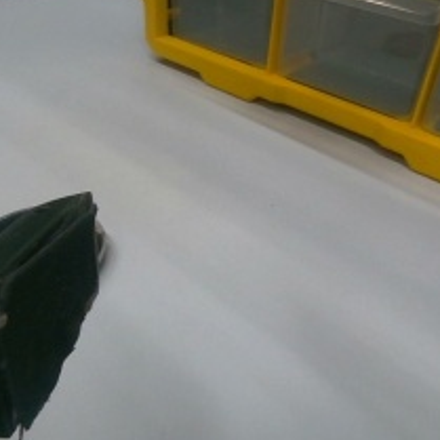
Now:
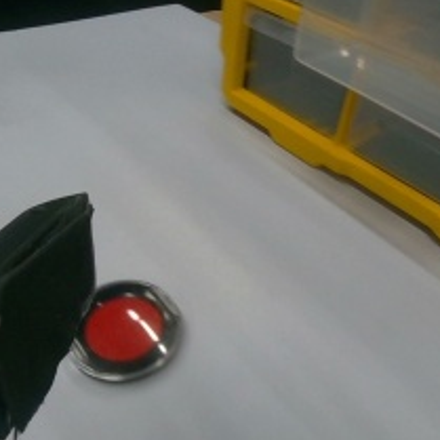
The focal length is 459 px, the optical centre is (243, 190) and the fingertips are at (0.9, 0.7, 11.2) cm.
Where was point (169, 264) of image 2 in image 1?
[111, 200]
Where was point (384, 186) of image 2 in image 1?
[321, 105]
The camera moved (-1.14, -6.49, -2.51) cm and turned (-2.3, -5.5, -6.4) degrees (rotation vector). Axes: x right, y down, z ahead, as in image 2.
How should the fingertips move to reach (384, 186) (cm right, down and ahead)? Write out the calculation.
Match in image 1: (321, 105)
Lens distortion: small
Corrected for the turn = (321, 105) rotated by (2.3, 5.5, 6.4) degrees = (378, 96)
Shift in y = 96 - 186 = -90 px
Pixels from centre = 96 - 190 = -94 px
Depth = (focal length · move down - pixels from centre · move ahead) / shift = (459 · (-6.49) - (-94) · (-2.51)) / (-90) = (-2978.91 - 235.94) / (-90) = -3214.85 / (-90) = 35.7 cm
Right of the camera = (x - centre x) · depth / focal length = (384 - 243) · 35.7 / 459 = 11.0 cm
Down from the camera = (y - centre y) · depth / focal length = (186 - 190) · 35.7 / 459 = -0.3 cm
From the fingertips = (right, down, depth) - fingertips = (11.0, -0.3, 35.7) - (0.9, 0.7, 11.2) = (10.1, -1.0, 24.5) cm
Between the fingers? no
